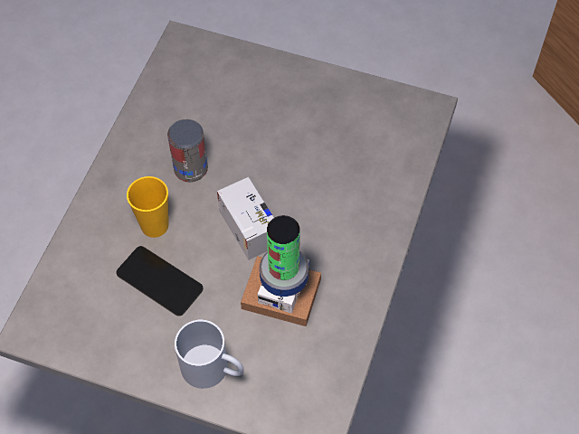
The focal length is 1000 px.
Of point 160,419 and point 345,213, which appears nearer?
point 345,213

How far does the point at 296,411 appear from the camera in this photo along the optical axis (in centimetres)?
168.0

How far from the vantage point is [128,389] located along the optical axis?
170.1cm

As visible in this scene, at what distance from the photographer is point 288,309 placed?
1.73 meters

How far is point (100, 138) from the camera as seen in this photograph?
2723 mm

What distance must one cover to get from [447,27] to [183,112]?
1.20 meters

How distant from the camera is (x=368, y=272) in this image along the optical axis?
71.49 inches

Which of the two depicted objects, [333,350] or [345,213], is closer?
[333,350]

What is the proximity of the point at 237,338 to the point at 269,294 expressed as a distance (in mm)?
102

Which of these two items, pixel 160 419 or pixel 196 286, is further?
pixel 160 419

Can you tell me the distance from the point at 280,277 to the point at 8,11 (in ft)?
5.51

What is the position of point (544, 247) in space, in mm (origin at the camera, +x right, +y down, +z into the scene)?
(651, 77, 2547)

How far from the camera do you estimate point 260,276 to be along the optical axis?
171.6 centimetres

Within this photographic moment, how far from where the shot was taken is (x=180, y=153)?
1.83 m

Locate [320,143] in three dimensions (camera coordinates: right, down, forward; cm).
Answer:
(6.1, -14.5, 196.3)

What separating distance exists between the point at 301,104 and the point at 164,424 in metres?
0.83

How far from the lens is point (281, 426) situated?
1667 mm
